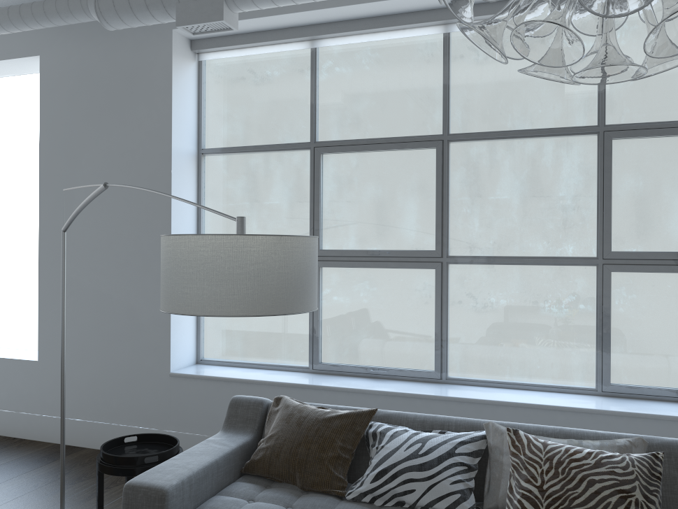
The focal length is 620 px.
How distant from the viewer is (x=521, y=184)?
19.4 meters

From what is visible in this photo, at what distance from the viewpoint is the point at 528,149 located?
65.2ft

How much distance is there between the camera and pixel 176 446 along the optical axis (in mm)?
2814

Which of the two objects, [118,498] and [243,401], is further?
[118,498]

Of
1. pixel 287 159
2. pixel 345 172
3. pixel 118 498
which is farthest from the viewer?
pixel 345 172

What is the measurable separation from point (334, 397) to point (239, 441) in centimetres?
103

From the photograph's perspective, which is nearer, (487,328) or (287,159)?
(287,159)

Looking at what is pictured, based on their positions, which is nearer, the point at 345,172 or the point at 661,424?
the point at 661,424

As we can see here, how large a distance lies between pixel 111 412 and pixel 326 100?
15.2 meters

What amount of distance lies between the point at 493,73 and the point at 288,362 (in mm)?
11794

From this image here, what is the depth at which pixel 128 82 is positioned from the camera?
433 centimetres

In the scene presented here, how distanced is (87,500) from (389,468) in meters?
1.98

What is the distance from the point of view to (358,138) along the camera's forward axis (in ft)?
61.6

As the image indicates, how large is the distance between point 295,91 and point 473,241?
7.18 metres

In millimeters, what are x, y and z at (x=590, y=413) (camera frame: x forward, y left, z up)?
(3327, -1344, -850)

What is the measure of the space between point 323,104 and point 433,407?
51.7 feet

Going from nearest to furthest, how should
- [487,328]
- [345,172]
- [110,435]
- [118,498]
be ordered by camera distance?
[118,498] → [110,435] → [345,172] → [487,328]

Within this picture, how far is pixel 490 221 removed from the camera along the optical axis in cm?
1998

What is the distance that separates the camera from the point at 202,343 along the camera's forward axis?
36.0ft

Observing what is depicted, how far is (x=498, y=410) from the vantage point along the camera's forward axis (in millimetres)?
3499

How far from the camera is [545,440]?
2.38m

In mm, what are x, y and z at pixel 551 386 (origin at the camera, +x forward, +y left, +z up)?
(3723, -1270, -789)

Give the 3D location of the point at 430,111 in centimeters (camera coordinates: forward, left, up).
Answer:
(1979, -291, 457)
